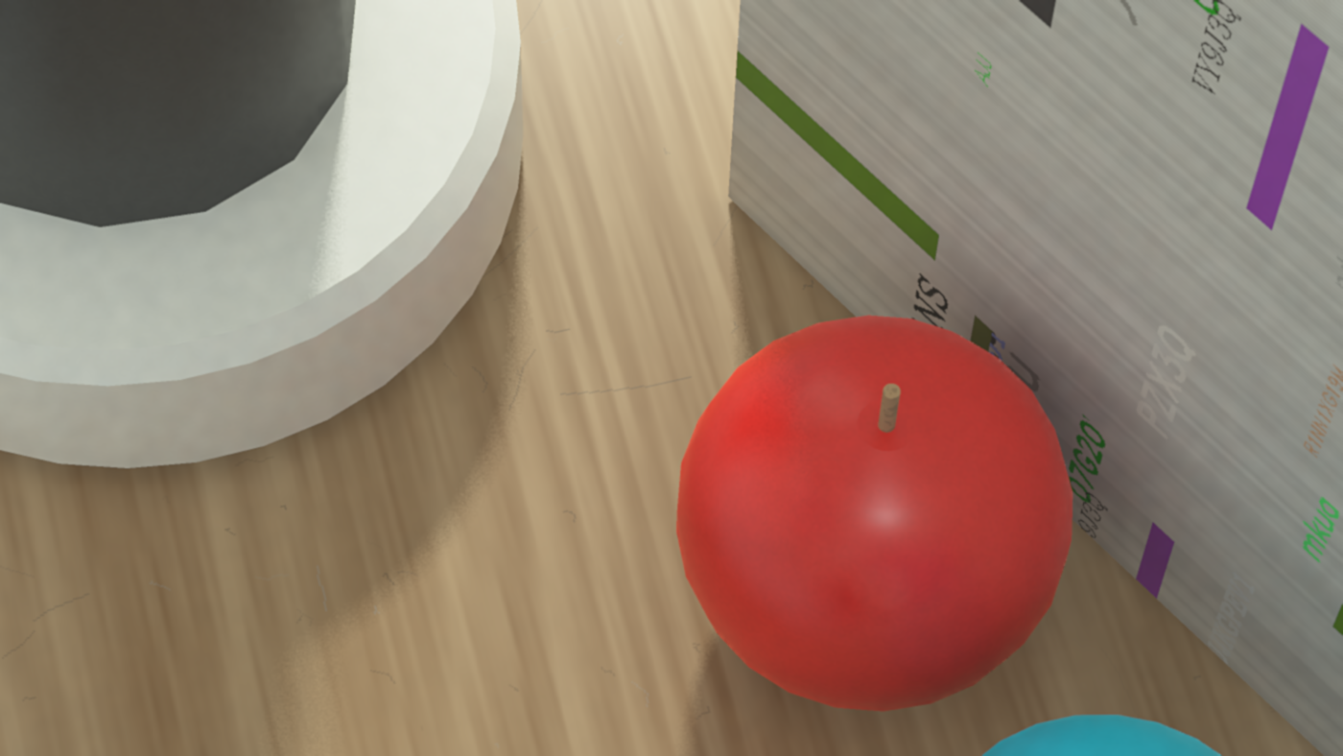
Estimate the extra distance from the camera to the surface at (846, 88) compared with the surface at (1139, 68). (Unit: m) 0.072 metres.
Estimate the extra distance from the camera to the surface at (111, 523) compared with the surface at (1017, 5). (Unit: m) 0.085 metres.
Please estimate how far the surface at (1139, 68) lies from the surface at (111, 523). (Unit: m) 0.193 metres.
